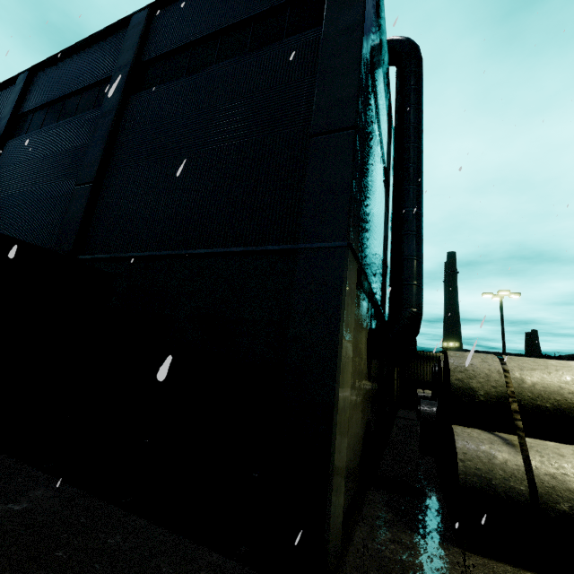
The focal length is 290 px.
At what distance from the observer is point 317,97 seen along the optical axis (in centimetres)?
628

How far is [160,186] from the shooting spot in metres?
7.89

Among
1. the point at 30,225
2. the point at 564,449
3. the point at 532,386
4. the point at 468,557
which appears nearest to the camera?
the point at 468,557

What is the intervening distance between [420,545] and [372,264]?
7.12 metres

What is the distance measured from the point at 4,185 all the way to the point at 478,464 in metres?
18.4

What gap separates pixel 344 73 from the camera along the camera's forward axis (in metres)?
6.15

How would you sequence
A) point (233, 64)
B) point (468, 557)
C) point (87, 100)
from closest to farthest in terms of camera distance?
point (468, 557) < point (233, 64) < point (87, 100)

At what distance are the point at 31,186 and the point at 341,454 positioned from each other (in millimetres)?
13874

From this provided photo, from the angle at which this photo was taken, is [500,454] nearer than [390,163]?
Yes

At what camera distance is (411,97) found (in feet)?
34.1

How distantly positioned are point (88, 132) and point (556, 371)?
51.4 feet

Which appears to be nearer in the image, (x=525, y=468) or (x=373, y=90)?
(x=525, y=468)

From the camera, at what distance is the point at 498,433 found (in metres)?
6.28

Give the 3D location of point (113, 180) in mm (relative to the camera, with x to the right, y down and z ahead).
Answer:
(-5352, -3278, 8852)

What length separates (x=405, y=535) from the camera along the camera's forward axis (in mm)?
5508

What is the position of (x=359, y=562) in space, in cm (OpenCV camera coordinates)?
(115, 441, 459)

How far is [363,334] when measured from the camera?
26.5ft

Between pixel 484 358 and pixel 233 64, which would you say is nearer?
pixel 484 358

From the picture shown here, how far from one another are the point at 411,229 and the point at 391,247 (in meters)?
0.82

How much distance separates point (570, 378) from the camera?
624 cm

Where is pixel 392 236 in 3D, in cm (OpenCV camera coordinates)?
(349, -168, 952)

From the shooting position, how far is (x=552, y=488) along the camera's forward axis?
5109 mm

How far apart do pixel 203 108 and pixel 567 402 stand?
11.3 m
